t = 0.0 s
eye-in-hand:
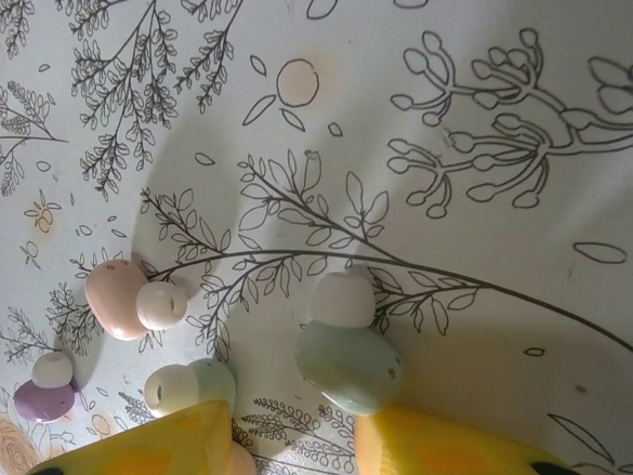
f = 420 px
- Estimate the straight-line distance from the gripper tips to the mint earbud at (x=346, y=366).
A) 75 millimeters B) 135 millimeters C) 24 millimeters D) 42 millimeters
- C)
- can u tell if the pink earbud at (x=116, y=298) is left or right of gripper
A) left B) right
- A)
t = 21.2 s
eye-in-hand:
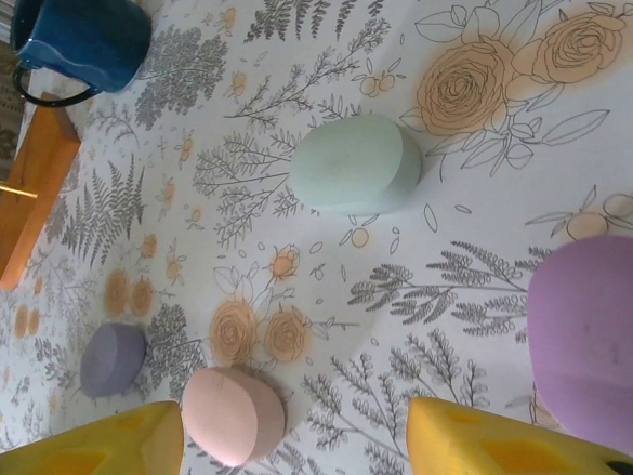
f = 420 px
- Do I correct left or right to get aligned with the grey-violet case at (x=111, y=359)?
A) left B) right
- A)
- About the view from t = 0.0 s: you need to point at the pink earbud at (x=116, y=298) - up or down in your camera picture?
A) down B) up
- B)
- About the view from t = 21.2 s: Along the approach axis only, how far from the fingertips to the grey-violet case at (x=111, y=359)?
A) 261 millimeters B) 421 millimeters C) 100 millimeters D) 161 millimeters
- D)
